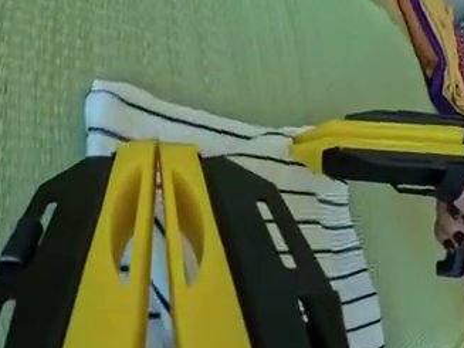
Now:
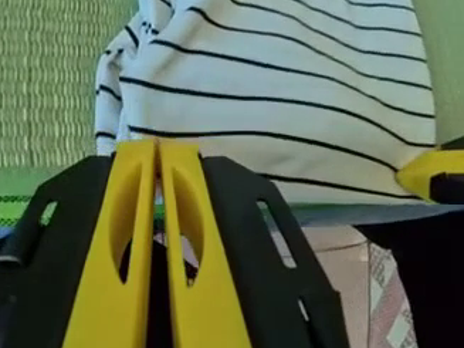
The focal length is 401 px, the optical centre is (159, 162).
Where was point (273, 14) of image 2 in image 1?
out of view
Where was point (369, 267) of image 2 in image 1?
out of view
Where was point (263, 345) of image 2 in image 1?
on the gripper
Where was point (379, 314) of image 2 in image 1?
out of view
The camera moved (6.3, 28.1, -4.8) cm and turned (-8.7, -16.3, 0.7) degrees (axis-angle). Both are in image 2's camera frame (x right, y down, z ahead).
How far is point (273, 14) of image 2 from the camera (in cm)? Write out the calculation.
Same point in image 1: out of view, so can't triangulate
Depth ≈ 28.0 cm
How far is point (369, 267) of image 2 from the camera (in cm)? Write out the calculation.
Same point in image 1: out of view, so can't triangulate
Depth ≈ 112.7 cm
